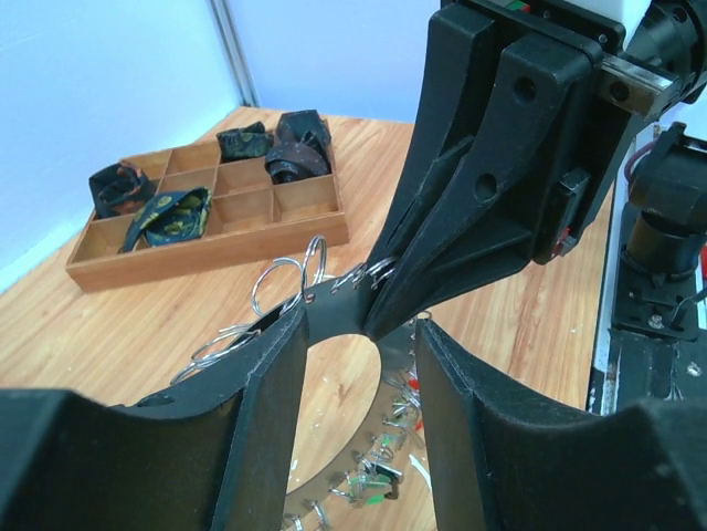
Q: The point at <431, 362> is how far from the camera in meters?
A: 0.111 m
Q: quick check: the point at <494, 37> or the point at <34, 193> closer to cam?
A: the point at <494, 37>
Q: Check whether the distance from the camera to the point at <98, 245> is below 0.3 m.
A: no
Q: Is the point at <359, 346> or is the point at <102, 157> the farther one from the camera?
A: the point at <102, 157>
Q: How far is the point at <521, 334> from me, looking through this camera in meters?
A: 0.423 m
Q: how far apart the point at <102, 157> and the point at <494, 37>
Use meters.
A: 0.720 m
